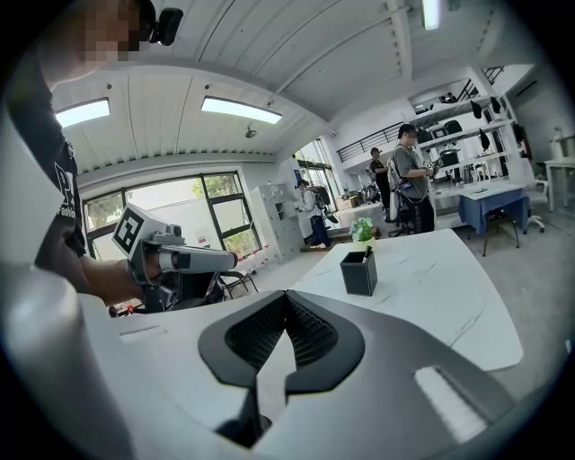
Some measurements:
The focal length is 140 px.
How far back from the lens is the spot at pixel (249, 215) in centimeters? 346
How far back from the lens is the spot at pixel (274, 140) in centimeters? 307
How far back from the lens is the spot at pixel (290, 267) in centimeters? 272
